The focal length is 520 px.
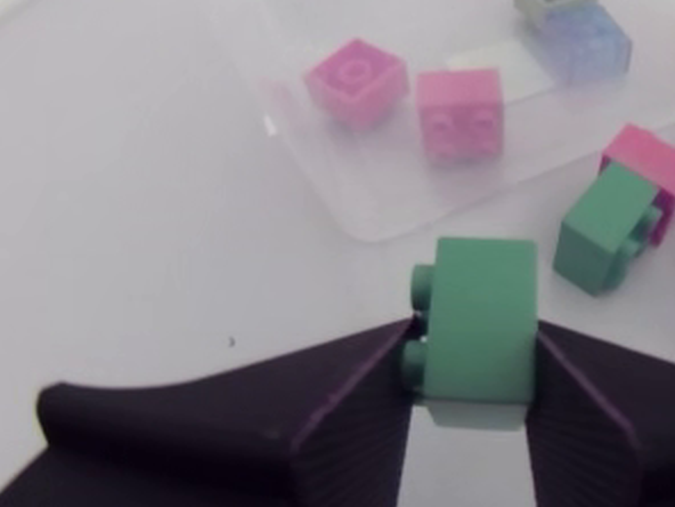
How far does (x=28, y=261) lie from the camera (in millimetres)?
242

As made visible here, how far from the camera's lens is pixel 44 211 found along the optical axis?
25.8cm

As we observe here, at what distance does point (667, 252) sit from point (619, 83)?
0.211ft

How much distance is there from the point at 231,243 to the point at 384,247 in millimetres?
64

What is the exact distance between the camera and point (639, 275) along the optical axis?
0.158 metres

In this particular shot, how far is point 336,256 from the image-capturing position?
19.5cm

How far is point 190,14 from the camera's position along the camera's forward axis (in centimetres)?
32.1

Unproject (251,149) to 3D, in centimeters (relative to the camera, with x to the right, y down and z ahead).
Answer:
(-4.1, -4.7, 23.6)

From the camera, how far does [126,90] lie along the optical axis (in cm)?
29.3

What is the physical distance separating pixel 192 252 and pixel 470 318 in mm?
154

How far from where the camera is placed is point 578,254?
0.149 meters

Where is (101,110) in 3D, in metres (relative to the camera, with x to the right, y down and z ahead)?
(-0.151, -0.081, 0.290)

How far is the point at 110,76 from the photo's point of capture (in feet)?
1.011

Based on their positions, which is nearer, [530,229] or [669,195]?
[669,195]

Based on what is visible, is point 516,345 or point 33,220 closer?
point 516,345

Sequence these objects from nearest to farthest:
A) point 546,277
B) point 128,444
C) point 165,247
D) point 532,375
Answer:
point 128,444 < point 532,375 < point 546,277 < point 165,247

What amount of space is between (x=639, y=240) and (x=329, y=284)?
0.358ft

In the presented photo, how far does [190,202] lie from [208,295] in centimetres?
5.0

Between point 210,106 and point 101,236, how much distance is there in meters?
0.088

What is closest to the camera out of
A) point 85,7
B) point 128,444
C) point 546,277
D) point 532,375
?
point 128,444

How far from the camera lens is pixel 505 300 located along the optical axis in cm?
8.6

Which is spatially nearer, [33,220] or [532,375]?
[532,375]

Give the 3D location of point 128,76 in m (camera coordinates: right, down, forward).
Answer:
(-0.140, -0.106, 0.301)
